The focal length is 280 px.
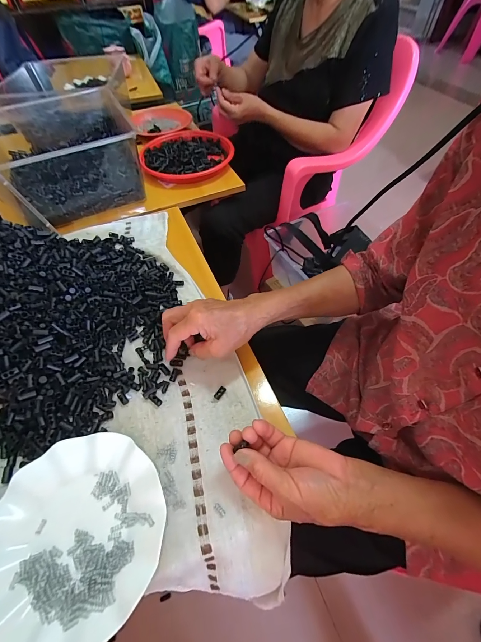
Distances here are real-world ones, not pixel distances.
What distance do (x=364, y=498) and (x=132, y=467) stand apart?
0.249 meters

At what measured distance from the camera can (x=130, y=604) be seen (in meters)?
0.257

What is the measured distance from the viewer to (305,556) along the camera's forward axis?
0.326m

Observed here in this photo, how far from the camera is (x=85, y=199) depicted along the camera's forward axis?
0.588 metres

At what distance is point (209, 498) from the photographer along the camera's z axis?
32.0 cm

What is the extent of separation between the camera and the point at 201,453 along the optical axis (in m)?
0.345

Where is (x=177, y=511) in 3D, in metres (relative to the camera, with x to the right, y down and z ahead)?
(-0.070, 0.212, 0.312)

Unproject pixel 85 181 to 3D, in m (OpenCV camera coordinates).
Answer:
(-0.316, -0.284, 0.574)

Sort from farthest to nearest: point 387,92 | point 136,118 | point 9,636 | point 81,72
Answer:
1. point 81,72
2. point 136,118
3. point 387,92
4. point 9,636

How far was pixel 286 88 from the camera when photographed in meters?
0.754

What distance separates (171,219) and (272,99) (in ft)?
1.490

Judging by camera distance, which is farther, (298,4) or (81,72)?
(81,72)

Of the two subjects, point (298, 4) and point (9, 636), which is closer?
point (9, 636)

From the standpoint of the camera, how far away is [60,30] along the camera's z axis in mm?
1420

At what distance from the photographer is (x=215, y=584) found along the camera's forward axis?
0.319 meters

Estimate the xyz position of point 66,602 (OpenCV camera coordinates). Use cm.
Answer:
(-16.4, 26.5, 26.4)

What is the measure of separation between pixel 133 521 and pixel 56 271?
366 mm

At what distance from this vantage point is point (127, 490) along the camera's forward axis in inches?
12.59

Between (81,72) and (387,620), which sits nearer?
(387,620)

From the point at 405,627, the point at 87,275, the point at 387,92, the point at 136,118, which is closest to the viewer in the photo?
the point at 87,275

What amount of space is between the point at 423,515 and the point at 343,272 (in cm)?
29.2

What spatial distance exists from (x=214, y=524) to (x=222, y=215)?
2.068 ft

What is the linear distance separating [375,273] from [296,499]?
1.006ft
